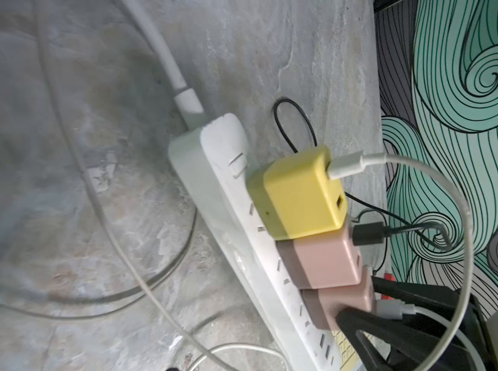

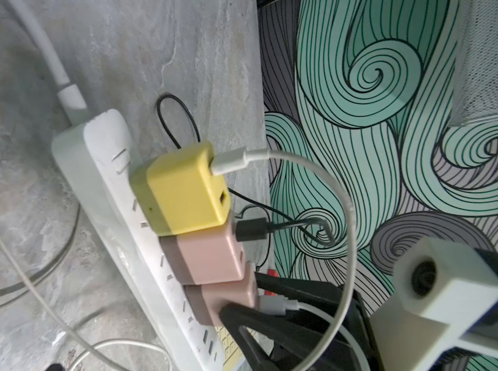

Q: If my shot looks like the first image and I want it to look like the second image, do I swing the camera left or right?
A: Right.
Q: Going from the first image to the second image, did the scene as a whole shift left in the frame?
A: Yes.
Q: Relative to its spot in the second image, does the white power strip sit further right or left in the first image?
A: Right.
